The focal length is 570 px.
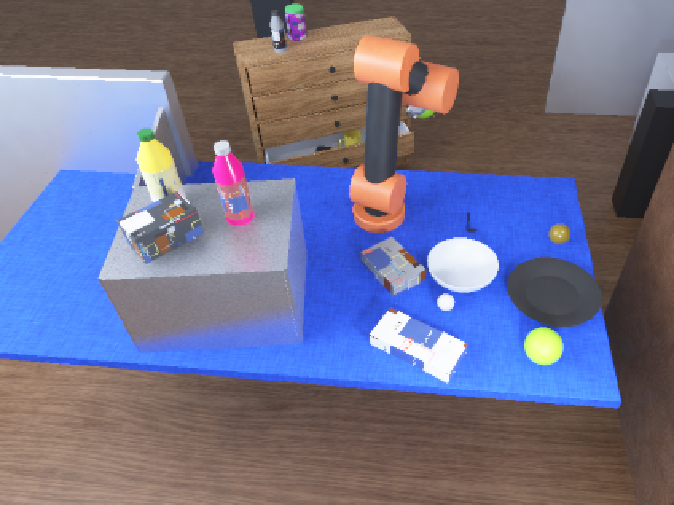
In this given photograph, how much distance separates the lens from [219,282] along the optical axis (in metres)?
1.15

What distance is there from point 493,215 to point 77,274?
1096 mm

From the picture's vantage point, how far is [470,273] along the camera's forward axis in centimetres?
139.3

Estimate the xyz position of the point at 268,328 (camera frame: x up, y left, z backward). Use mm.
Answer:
(-166, 147, -1249)

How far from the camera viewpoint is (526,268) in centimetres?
137.5

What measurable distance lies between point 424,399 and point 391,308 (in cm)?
75.0

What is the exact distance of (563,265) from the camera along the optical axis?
4.499ft

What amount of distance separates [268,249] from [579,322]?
2.308 feet

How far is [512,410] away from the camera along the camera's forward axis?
73.24 inches

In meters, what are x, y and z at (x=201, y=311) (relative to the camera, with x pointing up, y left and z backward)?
(-0.122, 0.279, -1.207)

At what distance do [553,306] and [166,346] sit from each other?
2.902 ft

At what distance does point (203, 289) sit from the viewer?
45.60 inches

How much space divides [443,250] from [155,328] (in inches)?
27.46

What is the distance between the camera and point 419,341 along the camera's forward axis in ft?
4.00

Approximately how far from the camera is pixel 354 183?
1.48 meters

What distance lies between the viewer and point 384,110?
134.1 cm

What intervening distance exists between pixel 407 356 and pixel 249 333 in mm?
346

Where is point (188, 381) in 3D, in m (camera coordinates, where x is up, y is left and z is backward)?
(-0.455, 0.519, -2.055)
